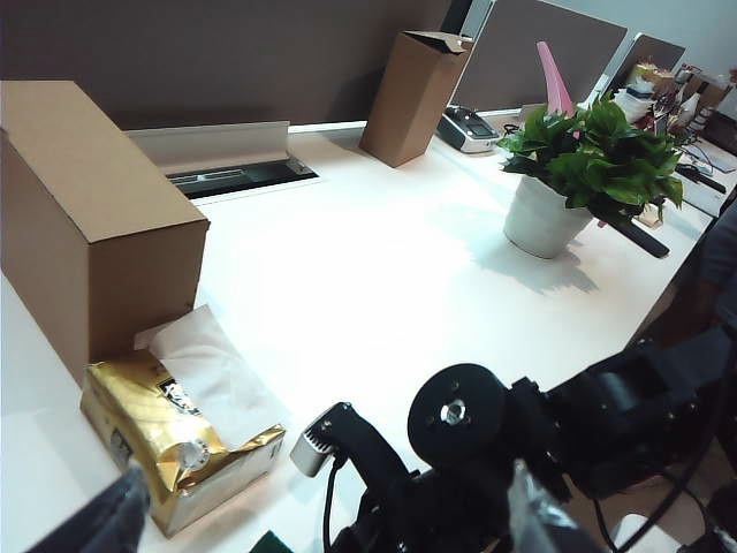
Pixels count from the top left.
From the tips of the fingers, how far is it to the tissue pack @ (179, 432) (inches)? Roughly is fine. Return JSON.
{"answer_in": 13}
